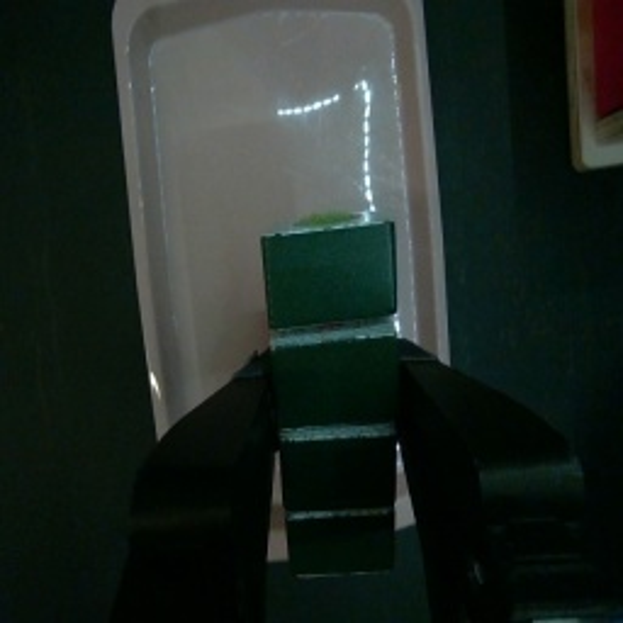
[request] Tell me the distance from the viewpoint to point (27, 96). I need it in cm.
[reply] About 19.0 centimetres
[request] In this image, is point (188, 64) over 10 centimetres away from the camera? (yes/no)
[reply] Yes
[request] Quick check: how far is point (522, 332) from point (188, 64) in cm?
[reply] About 20.8 centimetres
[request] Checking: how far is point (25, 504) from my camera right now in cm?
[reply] About 19.4 centimetres
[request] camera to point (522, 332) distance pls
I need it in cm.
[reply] About 21.2 centimetres
